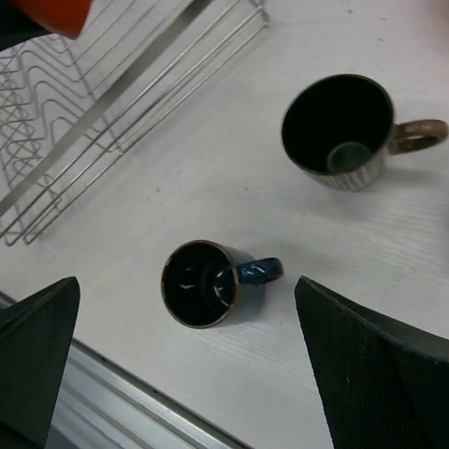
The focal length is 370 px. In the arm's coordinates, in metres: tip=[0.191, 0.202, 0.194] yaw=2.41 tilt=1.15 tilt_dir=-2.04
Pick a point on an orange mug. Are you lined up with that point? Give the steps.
Orange mug: at (63, 18)
Where the gripper would land if it went straight down: (298, 290)
Offset right in the picture ≈ -0.103 m
Offset up in the picture ≈ 0.176 m
Picture right, in the arm's axes = (cos(yaw), sin(yaw)) = (cos(2.41), sin(2.41)) = (-0.744, 0.668)
Picture up, in the arm's axes = (-sin(yaw), cos(yaw)) = (-0.668, -0.744)
Move = offset right × picture right + offset up × picture up = -0.103 × (-0.744, 0.668) + 0.176 × (-0.668, -0.744) = (-0.041, -0.200) m
New position = tip + move = (0.191, 0.202) + (-0.041, -0.200) = (0.150, 0.002) m
Distance to move = √((-0.041)² + (-0.200)²) = 0.204 m
Lined up (within 0.02 m)? 0.204 ≥ 0.02, so no
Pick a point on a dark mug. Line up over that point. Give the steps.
Dark mug: at (212, 281)
Where the gripper would land if it went straight down: (298, 290)
Offset right in the picture ≈ -0.069 m
Offset up in the picture ≈ 0.009 m
Picture right, in the arm's axes = (cos(yaw), sin(yaw)) = (cos(2.41), sin(2.41)) = (-0.744, 0.668)
Picture up, in the arm's axes = (-sin(yaw), cos(yaw)) = (-0.668, -0.744)
Move = offset right × picture right + offset up × picture up = -0.069 × (-0.744, 0.668) + 0.009 × (-0.668, -0.744) = (0.045, -0.053) m
New position = tip + move = (0.191, 0.202) + (0.045, -0.053) = (0.236, 0.149) m
Distance to move = √(0.045² + (-0.053)²) = 0.070 m
Lined up before moving (within 0.02 m)? 0.070 ≥ 0.02, so no
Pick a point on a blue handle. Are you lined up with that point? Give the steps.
Blue handle: at (265, 270)
Where the gripper would land if it went straight down: (298, 290)
Offset right in the picture ≈ -0.004 m
Offset up in the picture ≈ 0.011 m
Picture right, in the arm's axes = (cos(yaw), sin(yaw)) = (cos(2.41), sin(2.41)) = (-0.744, 0.668)
Picture up, in the arm's axes = (-sin(yaw), cos(yaw)) = (-0.668, -0.744)
Move = offset right × picture right + offset up × picture up = -0.004 × (-0.744, 0.668) + 0.011 × (-0.668, -0.744) = (-0.004, -0.011) m
New position = tip + move = (0.191, 0.202) + (-0.004, -0.011) = (0.187, 0.191) m
Distance to move = √((-0.004)² + (-0.011)²) = 0.012 m
Lined up (within 0.02 m)? 0.012 < 0.02, so yes
